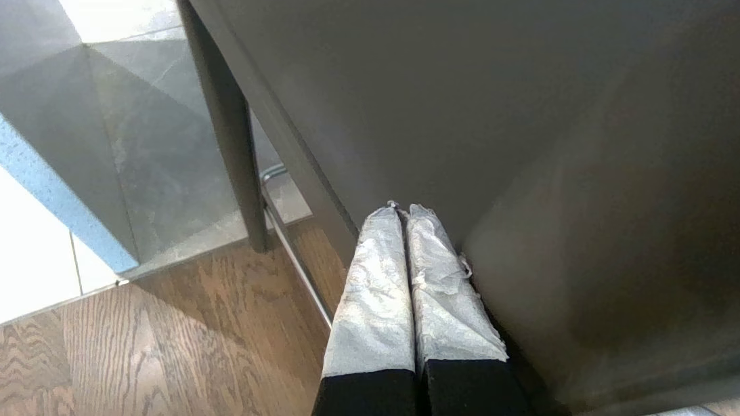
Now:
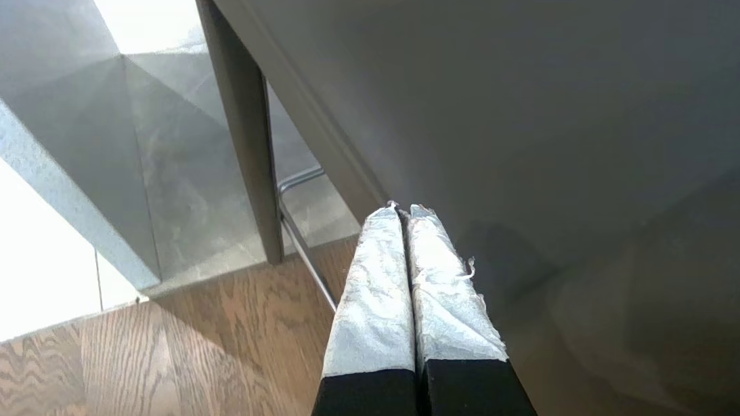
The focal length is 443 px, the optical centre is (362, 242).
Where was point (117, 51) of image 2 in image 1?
[79, 40]
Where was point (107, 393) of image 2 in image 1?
[93, 374]
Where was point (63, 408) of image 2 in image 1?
[49, 391]
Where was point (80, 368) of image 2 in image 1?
[64, 351]
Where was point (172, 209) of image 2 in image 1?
[146, 194]
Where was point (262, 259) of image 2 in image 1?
[238, 237]
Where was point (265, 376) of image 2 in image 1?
[247, 348]
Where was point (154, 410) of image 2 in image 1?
[140, 387]
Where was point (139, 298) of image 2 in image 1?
[118, 281]
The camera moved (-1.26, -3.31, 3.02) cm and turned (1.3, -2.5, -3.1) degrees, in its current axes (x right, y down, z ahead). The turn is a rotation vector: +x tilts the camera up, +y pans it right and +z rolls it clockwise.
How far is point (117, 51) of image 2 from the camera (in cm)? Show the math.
Same point in image 1: (79, 40)
Lens distortion: small
Corrected for the turn = (79, 40) rotated by (-1.3, 2.5, 3.1) degrees = (119, 43)
Parallax in y = 43 - 51 = -8 px, too small to triangulate
Depth ~ 97.9 cm
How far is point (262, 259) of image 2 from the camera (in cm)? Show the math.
Same point in image 1: (238, 237)
Lens distortion: small
Corrected for the turn = (238, 237) rotated by (-1.3, 2.5, 3.1) degrees = (259, 241)
Parallax in y = 241 - 259 = -18 px
Pixels from centre = 241 - 242 = -1 px
Depth = (focal length * move down - pixels from centre * move ahead) / parallax = (443 * (-3.31) - (-1) * 3.02) / (-18) = (-1466.33 - (-3.02)) / (-18) = -1463.31 / (-18) = 81.3 cm
